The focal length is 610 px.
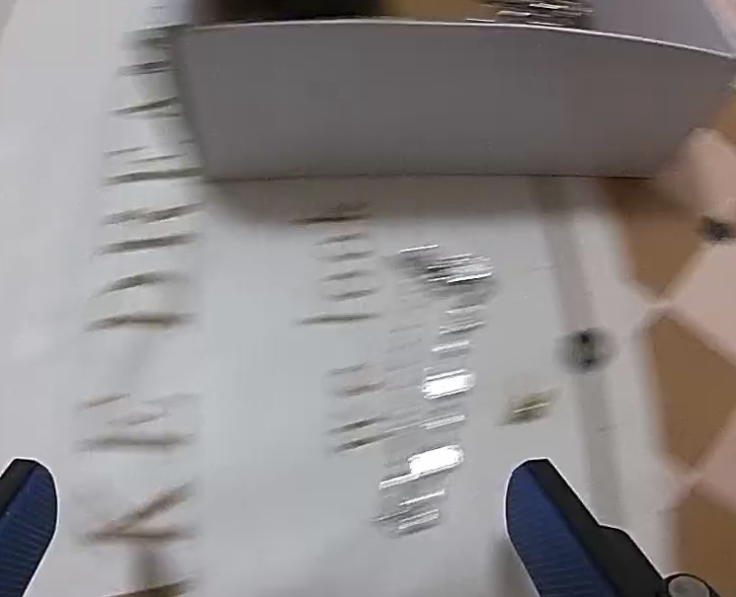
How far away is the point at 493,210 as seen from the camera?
0.671ft

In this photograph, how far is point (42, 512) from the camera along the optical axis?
9.6 cm

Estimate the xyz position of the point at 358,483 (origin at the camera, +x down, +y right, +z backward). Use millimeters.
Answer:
(52, -2, -165)

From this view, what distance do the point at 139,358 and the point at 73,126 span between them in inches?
3.80

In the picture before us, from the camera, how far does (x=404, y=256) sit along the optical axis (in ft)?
0.64

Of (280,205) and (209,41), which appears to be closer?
(209,41)

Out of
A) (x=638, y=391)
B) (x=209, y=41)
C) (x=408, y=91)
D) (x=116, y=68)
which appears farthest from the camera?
(x=116, y=68)

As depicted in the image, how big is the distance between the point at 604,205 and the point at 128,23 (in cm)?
20.5

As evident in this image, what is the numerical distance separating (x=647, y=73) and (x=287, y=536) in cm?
17.0

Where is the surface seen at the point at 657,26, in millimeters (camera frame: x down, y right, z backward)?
(-104, 117, -202)

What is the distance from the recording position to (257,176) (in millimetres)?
196

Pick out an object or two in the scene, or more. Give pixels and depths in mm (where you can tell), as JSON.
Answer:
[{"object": "box", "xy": [443, 108], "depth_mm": 171}, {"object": "chain", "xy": [422, 395]}]

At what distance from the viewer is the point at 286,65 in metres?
0.15

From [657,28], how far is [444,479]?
18.5 cm

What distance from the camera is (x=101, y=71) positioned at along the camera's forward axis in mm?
211

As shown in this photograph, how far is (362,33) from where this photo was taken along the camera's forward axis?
0.457ft

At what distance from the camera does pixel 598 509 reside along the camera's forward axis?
16.9 cm

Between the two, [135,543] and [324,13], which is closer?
[135,543]
